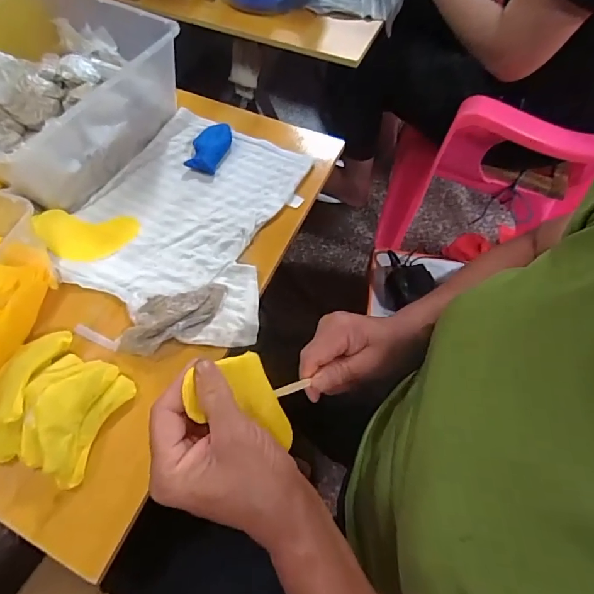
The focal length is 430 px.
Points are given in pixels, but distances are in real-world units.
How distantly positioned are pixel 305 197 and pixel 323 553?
1.422 ft

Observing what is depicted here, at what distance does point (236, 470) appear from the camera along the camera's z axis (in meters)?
0.26

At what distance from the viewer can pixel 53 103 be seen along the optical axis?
0.56 m

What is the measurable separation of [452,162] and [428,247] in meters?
0.35

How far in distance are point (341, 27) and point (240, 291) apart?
514mm

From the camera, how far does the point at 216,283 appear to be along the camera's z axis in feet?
1.72

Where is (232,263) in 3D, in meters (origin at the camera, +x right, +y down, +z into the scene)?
(-0.081, -0.042, 0.532)

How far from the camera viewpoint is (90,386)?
0.44 metres

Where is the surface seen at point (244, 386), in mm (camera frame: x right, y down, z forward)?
(-38, 62, 314)

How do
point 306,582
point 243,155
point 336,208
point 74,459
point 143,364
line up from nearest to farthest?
1. point 306,582
2. point 74,459
3. point 143,364
4. point 243,155
5. point 336,208

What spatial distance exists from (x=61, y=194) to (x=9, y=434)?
0.28m

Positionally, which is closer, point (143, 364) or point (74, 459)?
point (74, 459)

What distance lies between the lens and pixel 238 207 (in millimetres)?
581

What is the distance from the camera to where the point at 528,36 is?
59.5cm

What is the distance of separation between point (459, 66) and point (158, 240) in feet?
2.11

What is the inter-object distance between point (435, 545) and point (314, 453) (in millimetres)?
689

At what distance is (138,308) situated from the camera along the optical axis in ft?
1.63

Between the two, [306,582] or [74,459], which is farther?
[74,459]

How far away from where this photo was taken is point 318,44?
2.235ft

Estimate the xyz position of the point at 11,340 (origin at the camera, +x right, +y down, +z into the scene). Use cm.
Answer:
(-30.2, 4.5, 45.1)

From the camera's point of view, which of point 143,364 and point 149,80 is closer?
point 143,364

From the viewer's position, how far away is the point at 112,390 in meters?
0.45

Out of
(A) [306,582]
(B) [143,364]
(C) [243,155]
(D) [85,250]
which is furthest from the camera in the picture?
(C) [243,155]
